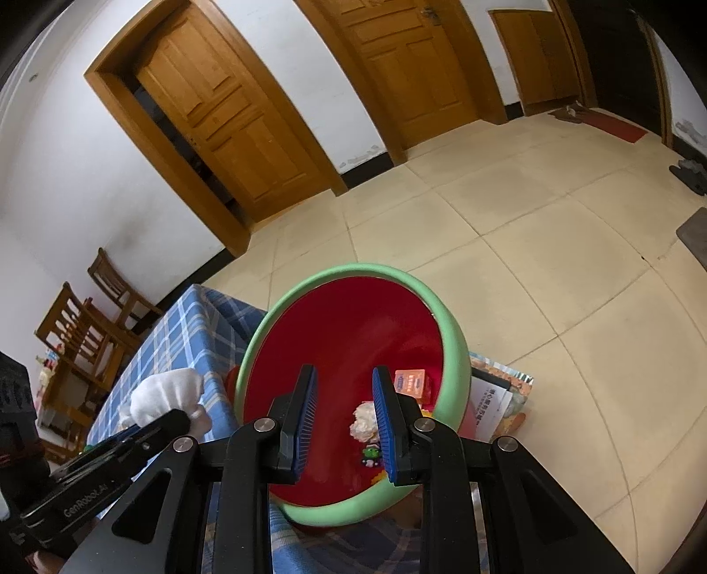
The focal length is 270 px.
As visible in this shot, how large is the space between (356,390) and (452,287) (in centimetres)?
59.4

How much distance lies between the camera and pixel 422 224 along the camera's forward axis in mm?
1147

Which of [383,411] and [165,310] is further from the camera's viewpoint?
[165,310]

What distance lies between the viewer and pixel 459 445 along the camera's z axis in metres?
0.07

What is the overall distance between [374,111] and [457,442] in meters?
1.80

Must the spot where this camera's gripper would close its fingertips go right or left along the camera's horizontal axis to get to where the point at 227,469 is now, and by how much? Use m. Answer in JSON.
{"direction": "left", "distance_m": 0.034}

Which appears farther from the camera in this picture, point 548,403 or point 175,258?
point 175,258

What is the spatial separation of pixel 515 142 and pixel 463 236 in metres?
0.95

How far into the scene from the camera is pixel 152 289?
2026 millimetres

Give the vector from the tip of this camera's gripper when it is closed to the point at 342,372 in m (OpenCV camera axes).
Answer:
(-0.008, 0.067, 0.268)

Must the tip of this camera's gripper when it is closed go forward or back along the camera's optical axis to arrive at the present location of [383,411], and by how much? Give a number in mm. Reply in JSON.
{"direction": "back", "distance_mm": 35}

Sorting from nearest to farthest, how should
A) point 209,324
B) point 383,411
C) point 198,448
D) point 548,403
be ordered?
point 198,448
point 383,411
point 209,324
point 548,403

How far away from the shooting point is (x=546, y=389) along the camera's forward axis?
0.52 meters

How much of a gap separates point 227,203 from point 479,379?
2431 mm

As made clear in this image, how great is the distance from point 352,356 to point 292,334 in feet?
0.33

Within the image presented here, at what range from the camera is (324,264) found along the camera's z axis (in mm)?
1318

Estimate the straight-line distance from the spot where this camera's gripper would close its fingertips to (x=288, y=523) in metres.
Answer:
0.12

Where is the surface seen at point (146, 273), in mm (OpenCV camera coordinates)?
(-1752, -248, 1905)

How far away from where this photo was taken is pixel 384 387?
0.10 metres

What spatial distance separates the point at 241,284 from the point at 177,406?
162.7cm

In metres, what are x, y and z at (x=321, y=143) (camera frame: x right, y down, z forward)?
(-0.165, -0.991, 1.497)

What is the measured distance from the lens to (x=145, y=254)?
178.6cm

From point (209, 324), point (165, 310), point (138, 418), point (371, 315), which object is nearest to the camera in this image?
point (138, 418)

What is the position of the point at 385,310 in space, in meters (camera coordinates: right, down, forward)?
(0.043, 0.010, 0.315)

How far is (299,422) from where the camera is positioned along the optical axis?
3.37 inches

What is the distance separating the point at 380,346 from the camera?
14.92 inches

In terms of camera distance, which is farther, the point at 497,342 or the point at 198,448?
the point at 497,342
